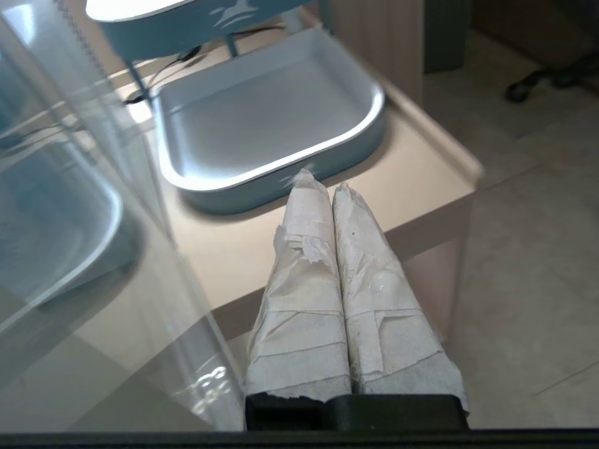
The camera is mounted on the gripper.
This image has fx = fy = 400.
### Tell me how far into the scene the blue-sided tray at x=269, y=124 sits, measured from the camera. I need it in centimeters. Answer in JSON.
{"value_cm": 70.2}

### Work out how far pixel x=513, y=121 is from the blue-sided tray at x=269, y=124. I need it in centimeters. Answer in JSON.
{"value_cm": 160.5}

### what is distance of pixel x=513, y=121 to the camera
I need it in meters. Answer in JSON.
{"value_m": 1.880}

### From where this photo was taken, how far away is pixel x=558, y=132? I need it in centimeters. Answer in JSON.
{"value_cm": 177.9}

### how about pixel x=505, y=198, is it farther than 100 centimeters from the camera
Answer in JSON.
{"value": true}

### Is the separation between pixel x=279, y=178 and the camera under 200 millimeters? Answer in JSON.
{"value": false}

